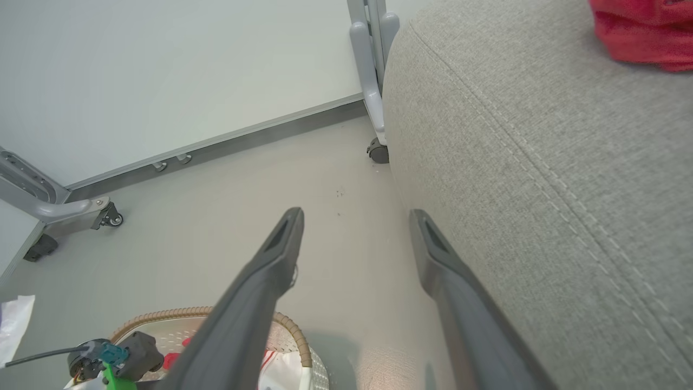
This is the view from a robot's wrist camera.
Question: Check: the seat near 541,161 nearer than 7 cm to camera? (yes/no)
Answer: no

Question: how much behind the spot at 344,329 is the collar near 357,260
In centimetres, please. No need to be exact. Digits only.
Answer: no collar in this image

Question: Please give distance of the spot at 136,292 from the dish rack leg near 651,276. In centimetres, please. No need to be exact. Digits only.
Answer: not in frame

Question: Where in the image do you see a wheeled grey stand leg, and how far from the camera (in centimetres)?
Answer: 373,82, 66 cm

